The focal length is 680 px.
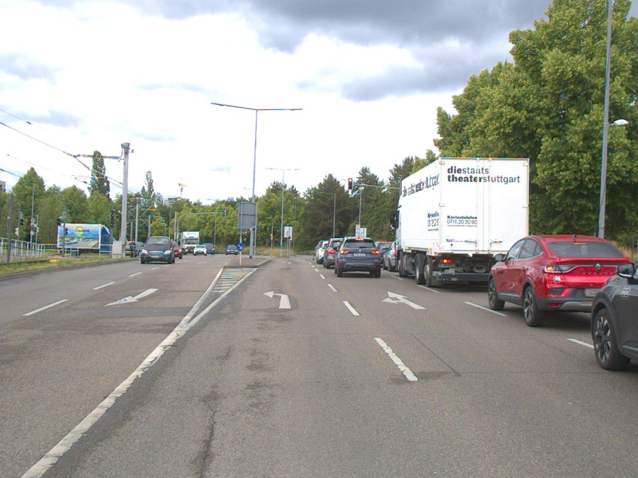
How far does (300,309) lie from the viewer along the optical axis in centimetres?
1419

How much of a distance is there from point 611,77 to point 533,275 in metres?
18.8

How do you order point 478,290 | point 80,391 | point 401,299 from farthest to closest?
point 478,290 > point 401,299 > point 80,391

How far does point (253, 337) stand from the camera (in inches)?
400

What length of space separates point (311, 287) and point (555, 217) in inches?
543

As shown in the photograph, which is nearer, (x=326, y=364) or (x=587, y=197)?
(x=326, y=364)

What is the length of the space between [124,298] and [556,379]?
11.5m

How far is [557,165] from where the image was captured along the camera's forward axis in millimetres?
26435

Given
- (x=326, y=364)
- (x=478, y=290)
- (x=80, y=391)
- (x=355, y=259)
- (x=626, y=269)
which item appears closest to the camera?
(x=80, y=391)

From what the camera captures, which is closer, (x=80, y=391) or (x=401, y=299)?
(x=80, y=391)

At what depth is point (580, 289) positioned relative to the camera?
418 inches

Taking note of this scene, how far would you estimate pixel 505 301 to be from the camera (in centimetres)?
1432

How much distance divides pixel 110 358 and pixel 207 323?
3.42 meters

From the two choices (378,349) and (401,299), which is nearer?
(378,349)

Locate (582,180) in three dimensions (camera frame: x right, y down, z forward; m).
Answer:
(10.36, -2.20, 26.61)

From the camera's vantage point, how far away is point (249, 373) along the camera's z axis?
7388 millimetres

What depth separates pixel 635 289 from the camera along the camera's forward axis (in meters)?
7.32

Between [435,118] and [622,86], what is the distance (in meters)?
20.7

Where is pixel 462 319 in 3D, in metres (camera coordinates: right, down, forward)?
(2.66, 1.43, 12.54)

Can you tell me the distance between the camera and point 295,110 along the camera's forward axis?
52970 mm

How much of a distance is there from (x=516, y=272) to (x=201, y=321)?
19.6ft

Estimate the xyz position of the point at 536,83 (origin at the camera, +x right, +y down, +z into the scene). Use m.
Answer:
(9.75, -6.67, 30.29)

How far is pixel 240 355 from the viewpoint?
8628 mm
